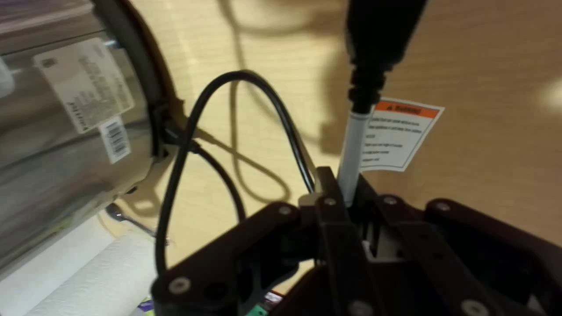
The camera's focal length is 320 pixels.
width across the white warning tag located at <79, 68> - 5 centimetres.
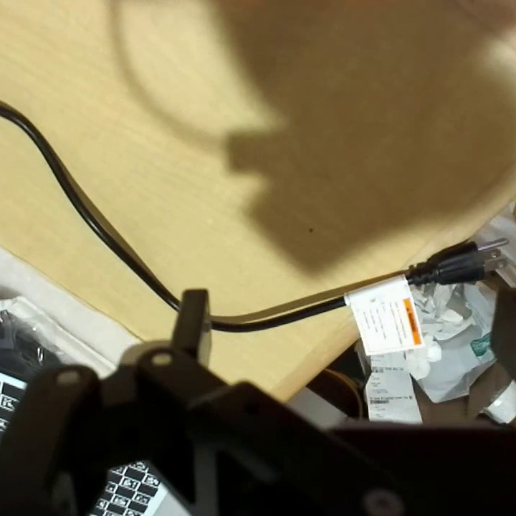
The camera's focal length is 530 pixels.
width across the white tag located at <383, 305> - 5 centimetres.
